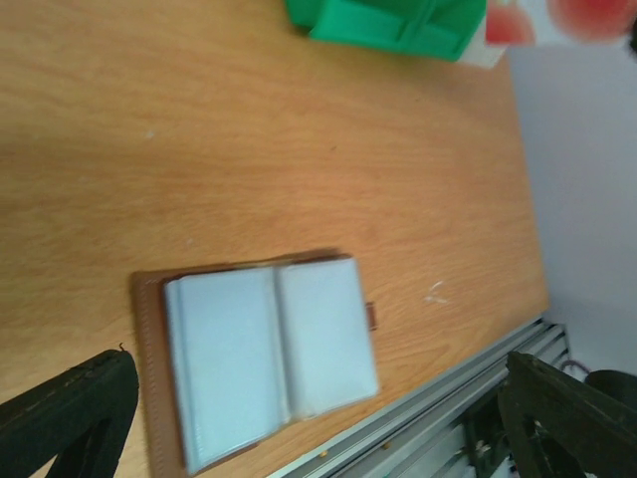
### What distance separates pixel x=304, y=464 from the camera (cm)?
Around 25.5 cm.

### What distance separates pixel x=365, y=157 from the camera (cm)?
Around 34.1 cm.

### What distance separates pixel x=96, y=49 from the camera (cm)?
Around 19.4 cm.

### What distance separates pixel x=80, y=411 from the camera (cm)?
Around 7.3 cm.

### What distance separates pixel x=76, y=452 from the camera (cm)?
Around 8.1 cm.

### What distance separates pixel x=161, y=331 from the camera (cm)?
Around 19.5 cm.

